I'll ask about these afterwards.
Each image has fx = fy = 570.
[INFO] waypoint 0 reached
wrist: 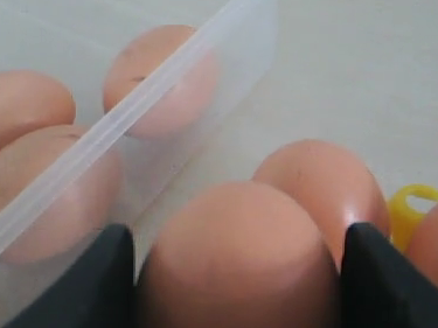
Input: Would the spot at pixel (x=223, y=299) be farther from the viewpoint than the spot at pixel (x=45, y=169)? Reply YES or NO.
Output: NO
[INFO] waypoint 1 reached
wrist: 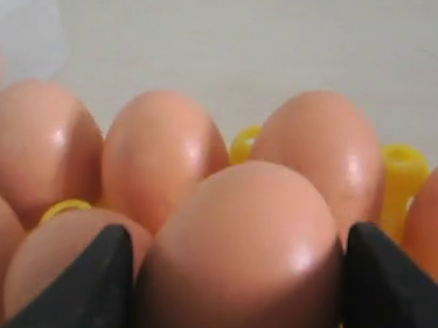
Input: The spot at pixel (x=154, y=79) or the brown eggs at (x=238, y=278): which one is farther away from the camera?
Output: spot at pixel (x=154, y=79)
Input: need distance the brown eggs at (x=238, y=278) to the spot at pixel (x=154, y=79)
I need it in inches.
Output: 8.8
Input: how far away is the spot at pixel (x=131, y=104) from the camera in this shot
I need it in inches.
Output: 7.4
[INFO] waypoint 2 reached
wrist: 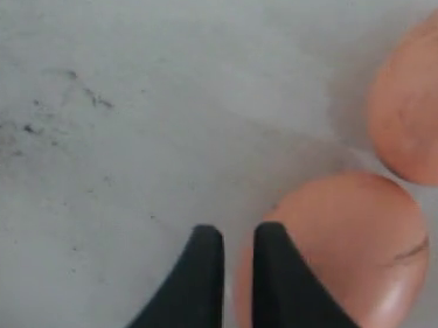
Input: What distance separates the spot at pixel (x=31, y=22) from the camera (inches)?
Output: 6.5
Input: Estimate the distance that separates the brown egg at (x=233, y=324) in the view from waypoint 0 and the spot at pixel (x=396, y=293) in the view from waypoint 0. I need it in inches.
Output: 1.0
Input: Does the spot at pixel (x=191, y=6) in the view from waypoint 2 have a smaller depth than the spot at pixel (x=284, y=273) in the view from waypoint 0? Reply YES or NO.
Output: NO
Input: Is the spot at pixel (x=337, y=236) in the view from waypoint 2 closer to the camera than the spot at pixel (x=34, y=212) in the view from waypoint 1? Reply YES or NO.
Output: YES
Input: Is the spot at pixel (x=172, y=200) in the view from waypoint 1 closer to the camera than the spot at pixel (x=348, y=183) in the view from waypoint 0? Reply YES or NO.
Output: NO
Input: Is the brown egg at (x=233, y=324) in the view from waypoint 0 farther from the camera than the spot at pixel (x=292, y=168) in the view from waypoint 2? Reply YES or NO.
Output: NO
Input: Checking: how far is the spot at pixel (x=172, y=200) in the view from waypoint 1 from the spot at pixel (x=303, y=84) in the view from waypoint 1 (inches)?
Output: 5.5
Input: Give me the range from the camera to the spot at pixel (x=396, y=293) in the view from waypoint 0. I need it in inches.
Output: 3.5
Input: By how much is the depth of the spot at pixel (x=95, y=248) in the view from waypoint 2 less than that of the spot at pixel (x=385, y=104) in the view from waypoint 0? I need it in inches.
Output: 3.4
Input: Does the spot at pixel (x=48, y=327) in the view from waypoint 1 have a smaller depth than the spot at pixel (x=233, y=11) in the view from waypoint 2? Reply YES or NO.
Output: YES
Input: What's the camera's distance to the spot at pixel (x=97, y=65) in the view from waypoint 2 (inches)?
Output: 6.6
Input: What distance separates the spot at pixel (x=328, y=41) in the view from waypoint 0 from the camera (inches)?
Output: 11.7
